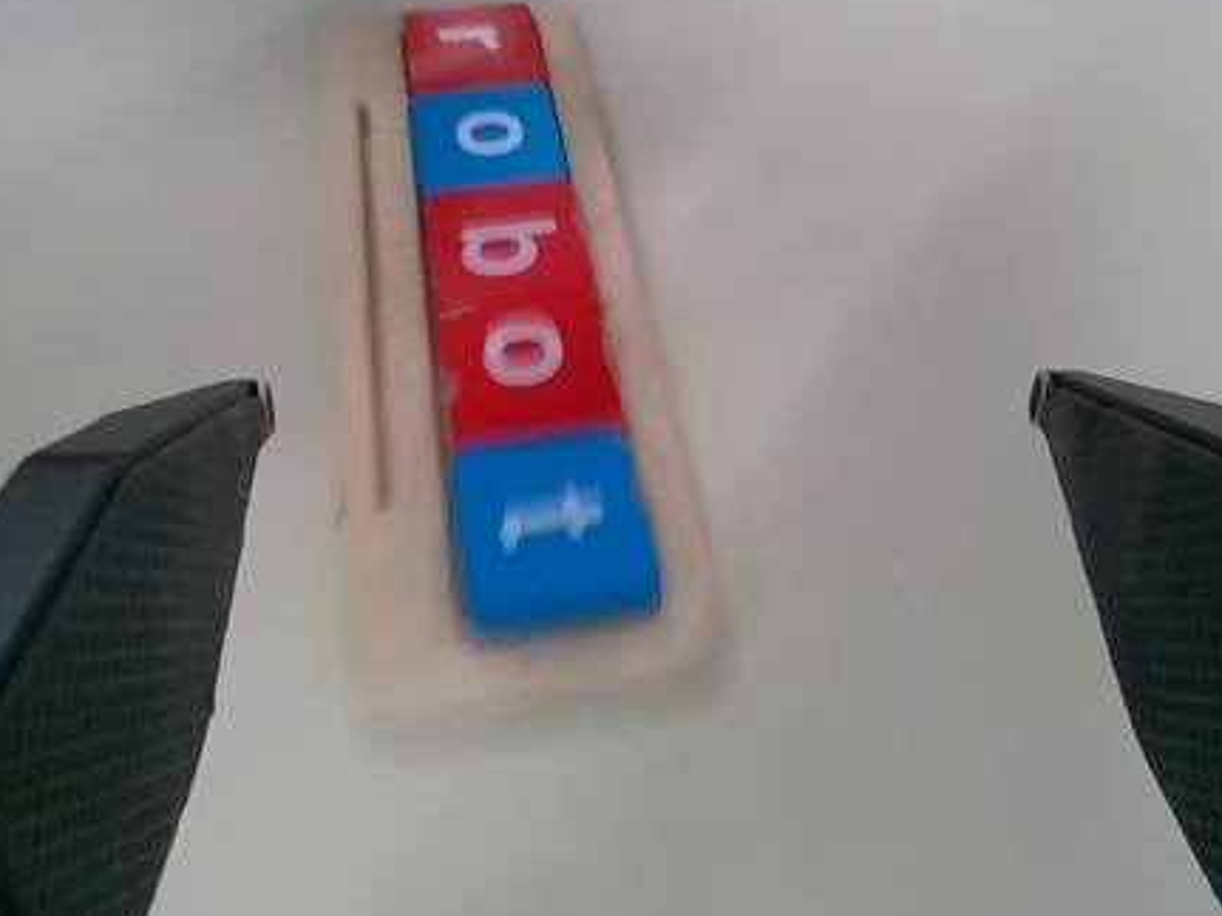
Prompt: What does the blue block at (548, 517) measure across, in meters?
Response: 0.033 meters.

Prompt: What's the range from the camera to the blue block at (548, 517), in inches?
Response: 7.6 inches.

